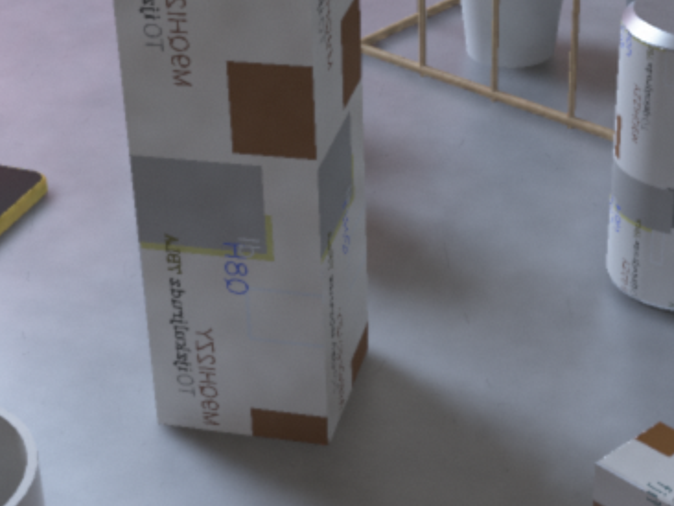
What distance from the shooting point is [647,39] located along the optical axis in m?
0.660

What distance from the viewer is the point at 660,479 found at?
48.4 cm

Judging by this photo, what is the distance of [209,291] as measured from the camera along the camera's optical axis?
0.617 m

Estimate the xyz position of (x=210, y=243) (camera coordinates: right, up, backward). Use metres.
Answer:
(-0.045, 0.003, -0.606)

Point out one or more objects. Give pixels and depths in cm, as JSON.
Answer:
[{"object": "box", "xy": [245, 142], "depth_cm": 58.2}]

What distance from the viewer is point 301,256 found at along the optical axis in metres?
0.600

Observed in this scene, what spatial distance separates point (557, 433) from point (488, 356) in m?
0.057

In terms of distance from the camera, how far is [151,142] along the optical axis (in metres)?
0.591

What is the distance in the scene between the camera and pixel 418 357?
27.14 inches

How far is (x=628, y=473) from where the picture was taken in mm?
487

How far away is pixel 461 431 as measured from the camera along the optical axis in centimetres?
64.6

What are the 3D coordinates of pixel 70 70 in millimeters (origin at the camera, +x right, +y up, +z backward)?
(-147, 101, -942)
